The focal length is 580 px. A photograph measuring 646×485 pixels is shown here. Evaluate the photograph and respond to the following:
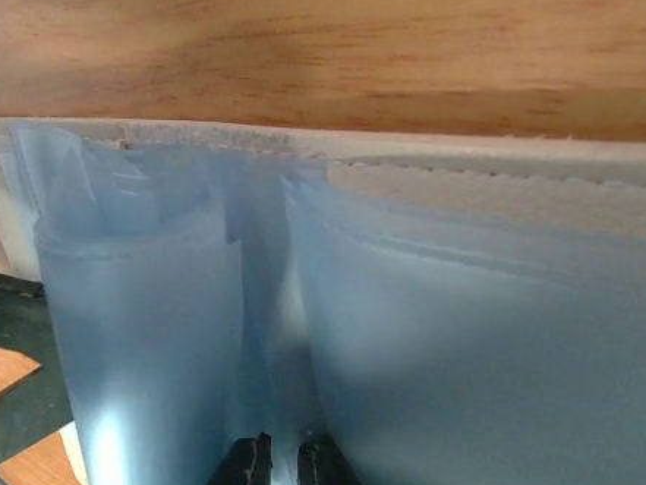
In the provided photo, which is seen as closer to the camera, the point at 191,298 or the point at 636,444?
the point at 636,444

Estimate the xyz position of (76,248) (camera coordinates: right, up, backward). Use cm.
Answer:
(-3.3, -0.1, -7.4)

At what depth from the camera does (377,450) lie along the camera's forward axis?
0.257ft

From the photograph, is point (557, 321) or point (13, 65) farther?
point (13, 65)

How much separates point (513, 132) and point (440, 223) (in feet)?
0.04

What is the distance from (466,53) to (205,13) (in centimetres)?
3.5

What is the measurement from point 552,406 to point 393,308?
0.064 ft

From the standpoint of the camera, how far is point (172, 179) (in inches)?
3.13

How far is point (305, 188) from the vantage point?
0.229 feet

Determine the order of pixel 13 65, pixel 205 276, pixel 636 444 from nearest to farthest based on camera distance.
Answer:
pixel 636 444 → pixel 205 276 → pixel 13 65

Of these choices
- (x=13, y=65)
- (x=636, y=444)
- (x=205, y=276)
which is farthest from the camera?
(x=13, y=65)

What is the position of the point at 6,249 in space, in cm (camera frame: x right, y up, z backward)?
(-7.7, -0.2, -13.5)

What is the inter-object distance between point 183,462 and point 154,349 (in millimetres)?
20

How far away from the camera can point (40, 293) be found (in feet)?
0.30

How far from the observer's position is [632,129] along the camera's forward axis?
0.166 feet

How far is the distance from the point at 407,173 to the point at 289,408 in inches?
1.66

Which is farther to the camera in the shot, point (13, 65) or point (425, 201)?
point (13, 65)

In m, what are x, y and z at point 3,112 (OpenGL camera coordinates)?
(-0.066, 0.027, -0.115)

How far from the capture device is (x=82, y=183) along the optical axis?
0.09m

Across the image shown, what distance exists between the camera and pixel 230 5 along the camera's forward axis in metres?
0.07

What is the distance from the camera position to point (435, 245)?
6.2 centimetres

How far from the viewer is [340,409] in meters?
0.08
